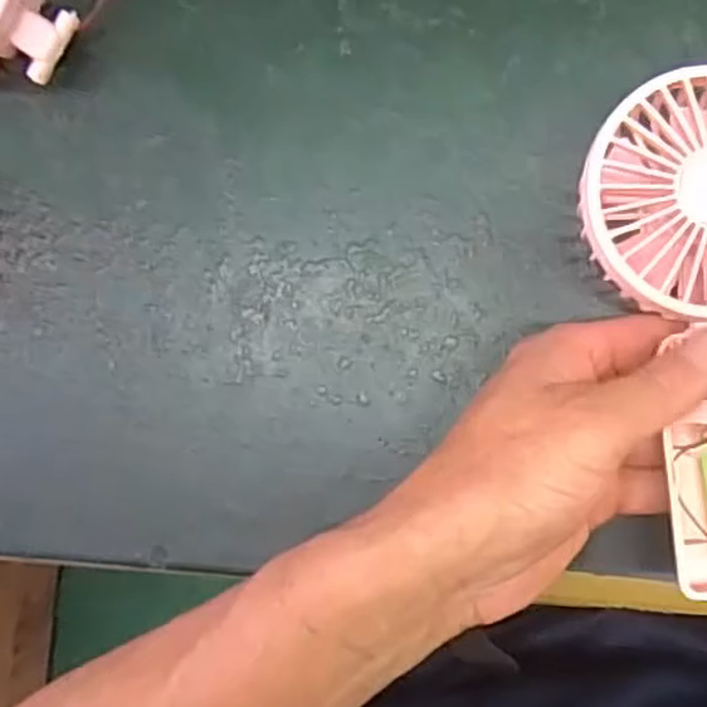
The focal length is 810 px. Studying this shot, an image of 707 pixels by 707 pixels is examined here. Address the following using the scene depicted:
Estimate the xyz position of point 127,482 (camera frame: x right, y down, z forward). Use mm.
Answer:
(-94, 55, 359)

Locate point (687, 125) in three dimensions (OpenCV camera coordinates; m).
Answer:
(0.115, -0.079, 0.270)

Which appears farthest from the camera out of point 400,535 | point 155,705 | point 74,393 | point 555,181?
point 74,393

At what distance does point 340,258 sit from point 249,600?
0.457ft

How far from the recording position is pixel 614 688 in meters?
0.333

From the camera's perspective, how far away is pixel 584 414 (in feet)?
0.809

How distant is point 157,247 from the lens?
1.151 feet

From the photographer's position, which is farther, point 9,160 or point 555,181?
point 9,160

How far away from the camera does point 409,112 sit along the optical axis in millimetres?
334

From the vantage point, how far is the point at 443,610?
0.266m

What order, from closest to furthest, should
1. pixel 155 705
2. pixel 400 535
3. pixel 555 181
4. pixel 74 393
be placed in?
1. pixel 400 535
2. pixel 155 705
3. pixel 555 181
4. pixel 74 393

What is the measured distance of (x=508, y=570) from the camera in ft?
0.837

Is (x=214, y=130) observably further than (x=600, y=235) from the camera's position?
Yes

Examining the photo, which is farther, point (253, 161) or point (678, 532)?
point (253, 161)

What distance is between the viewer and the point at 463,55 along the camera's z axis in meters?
0.329

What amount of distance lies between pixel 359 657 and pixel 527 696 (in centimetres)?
10.7

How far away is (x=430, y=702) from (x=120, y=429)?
0.175m

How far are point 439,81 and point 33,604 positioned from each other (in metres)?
0.925

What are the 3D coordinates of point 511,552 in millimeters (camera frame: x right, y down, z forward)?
(49, 62, 248)

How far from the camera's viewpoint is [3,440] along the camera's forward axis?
36.6 centimetres

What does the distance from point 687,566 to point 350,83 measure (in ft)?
0.755

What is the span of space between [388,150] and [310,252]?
5.3 centimetres

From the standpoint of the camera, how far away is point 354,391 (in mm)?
339
